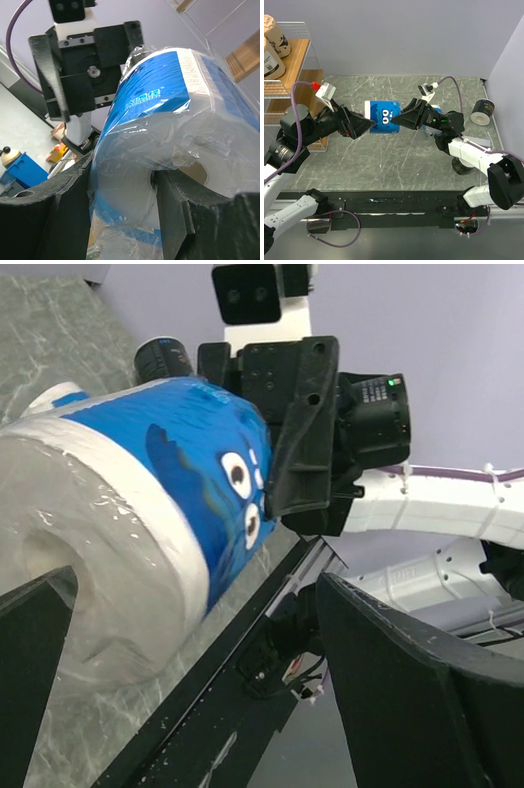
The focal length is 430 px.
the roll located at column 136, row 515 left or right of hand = left
